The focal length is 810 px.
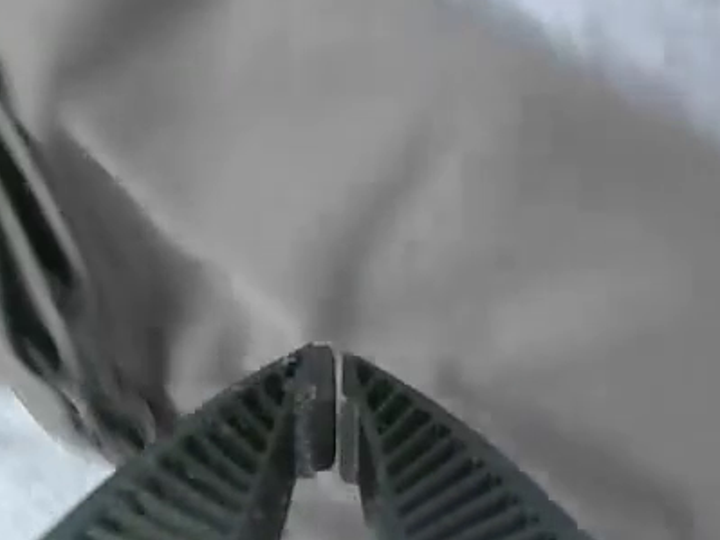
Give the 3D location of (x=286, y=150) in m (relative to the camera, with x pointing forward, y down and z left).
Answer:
(0.178, -0.026, 0.016)

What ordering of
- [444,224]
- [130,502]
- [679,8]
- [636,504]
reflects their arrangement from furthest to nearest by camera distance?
[636,504] > [444,224] > [679,8] > [130,502]

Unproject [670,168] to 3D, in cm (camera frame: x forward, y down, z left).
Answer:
(17.6, -2.2, -6.8)

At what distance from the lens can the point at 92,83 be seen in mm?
172

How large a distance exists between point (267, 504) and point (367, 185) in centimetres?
9.0

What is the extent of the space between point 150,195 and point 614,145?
0.338 feet

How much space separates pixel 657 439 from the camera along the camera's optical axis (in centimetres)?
21.0

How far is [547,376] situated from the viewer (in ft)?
0.665

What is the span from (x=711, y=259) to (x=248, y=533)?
0.134 metres

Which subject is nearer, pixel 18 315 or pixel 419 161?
pixel 419 161

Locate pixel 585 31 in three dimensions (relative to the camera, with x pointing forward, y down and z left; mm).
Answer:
(163, -49, -46)

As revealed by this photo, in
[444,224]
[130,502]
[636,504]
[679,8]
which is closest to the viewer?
[130,502]

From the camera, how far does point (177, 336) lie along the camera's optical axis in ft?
0.663

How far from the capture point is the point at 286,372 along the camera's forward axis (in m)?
0.128

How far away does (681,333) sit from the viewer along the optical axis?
195 mm

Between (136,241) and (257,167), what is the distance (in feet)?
0.113

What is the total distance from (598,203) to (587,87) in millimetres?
27

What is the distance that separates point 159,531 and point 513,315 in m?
0.120

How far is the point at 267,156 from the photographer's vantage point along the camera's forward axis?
179 millimetres

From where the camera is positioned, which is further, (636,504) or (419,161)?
(636,504)

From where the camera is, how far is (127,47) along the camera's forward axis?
16.8 cm

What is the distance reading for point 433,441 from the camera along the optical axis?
11.2 centimetres

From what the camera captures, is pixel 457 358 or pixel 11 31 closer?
pixel 11 31
